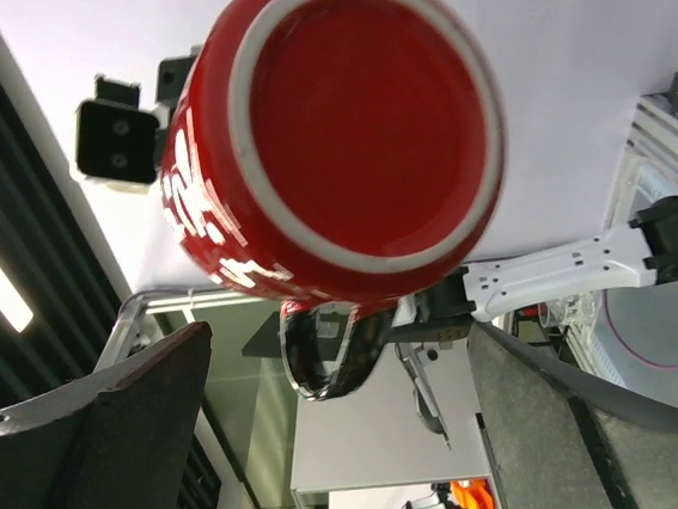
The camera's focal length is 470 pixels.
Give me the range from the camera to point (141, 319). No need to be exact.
about 0.9 meters
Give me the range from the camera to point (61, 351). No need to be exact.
about 2.2 meters
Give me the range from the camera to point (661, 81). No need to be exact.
about 0.7 meters
